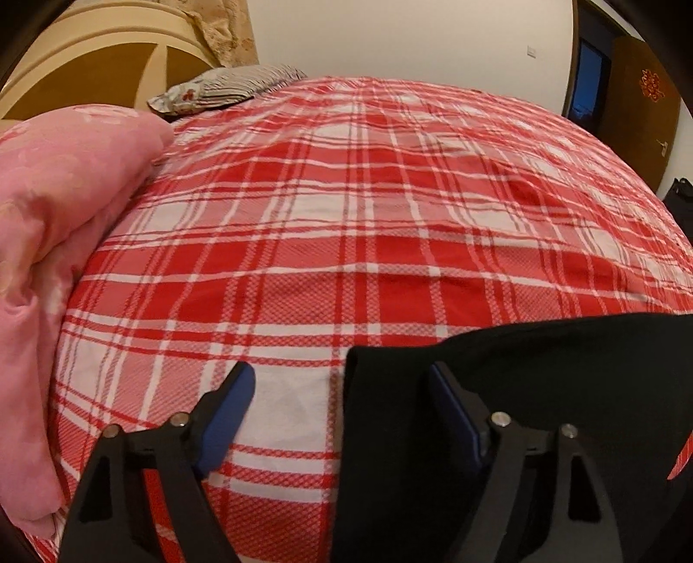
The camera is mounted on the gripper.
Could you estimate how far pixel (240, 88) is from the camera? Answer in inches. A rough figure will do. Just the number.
21
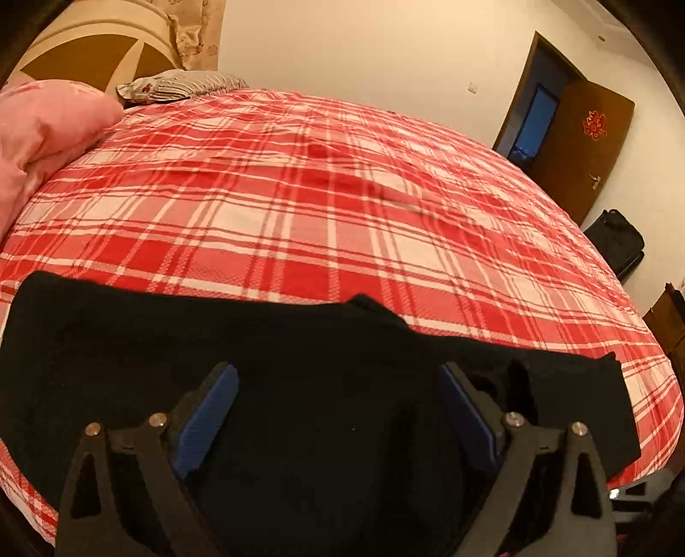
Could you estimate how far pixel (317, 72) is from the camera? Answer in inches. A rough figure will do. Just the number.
57
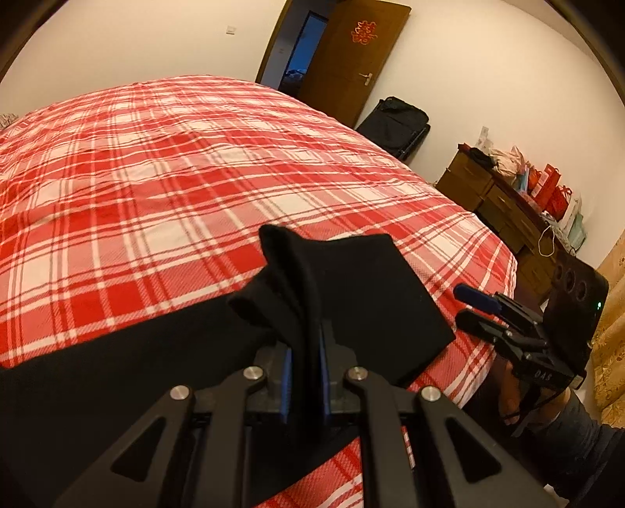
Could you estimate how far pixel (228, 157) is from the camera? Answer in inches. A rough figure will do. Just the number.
15
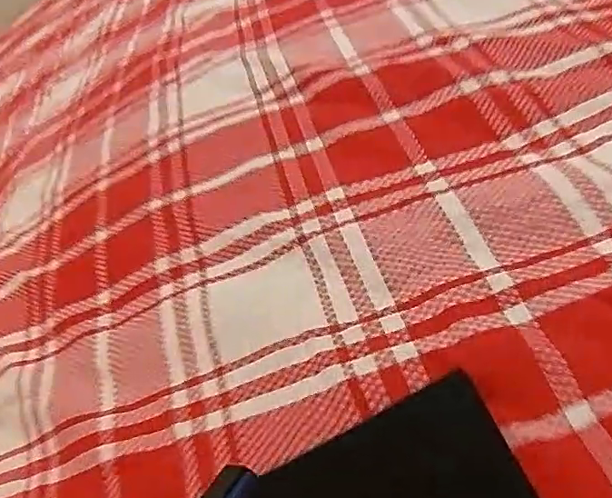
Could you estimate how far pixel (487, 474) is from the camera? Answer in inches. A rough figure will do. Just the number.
5
